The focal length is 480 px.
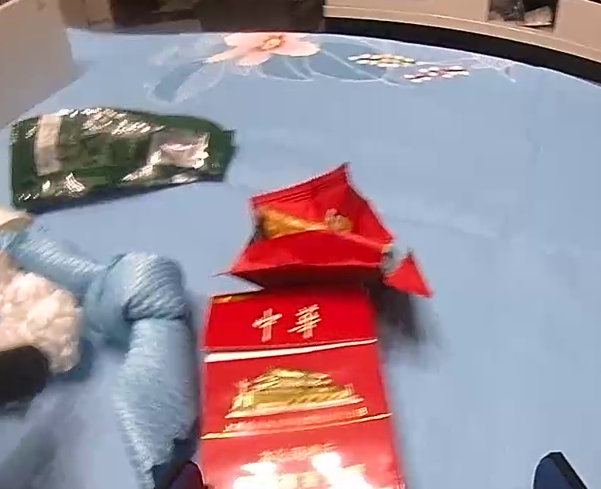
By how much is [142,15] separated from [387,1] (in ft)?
5.939

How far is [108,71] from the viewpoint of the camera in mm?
460

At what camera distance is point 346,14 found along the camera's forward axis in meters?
1.650

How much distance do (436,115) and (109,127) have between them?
7.99 inches

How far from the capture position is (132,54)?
0.488m

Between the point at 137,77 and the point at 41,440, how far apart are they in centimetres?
36.0

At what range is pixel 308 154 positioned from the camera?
10.78 inches

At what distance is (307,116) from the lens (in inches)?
12.23

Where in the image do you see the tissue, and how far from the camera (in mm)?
[38, 319], 153 mm

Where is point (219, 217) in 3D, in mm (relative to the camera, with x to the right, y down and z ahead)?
(-40, -14, 237)

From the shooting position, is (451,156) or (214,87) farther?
(214,87)

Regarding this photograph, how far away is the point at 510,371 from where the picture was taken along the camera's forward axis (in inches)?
6.03

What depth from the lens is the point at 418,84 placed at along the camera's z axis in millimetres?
343

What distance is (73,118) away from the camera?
0.847 feet

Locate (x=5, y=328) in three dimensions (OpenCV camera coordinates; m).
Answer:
(-0.112, 0.025, 0.153)

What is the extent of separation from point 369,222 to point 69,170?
0.601ft

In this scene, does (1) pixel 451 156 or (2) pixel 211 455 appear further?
(1) pixel 451 156

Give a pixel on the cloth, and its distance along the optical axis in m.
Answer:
[154,327], 0.159 m

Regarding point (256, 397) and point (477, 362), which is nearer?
point (256, 397)

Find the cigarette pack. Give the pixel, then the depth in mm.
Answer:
[301,428], 125 mm
